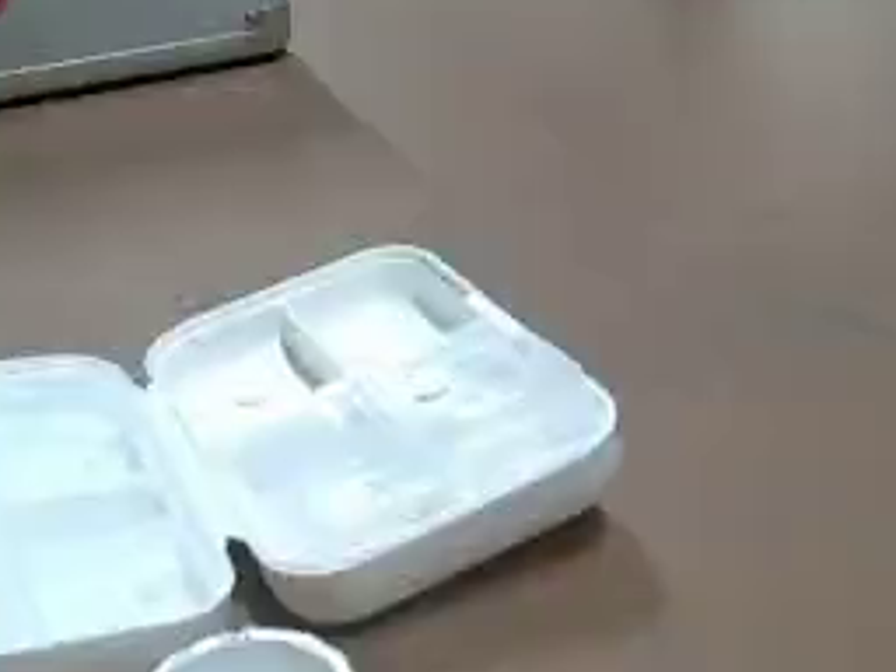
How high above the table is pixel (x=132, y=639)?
Approx. 1.7 cm.

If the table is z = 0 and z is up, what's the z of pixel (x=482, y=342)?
Approx. 2.5 cm.

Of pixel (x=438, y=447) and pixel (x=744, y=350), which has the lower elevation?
Pixel (x=744, y=350).

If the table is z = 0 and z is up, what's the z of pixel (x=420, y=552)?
Approx. 1.5 cm.

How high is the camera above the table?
Approx. 16.2 cm.

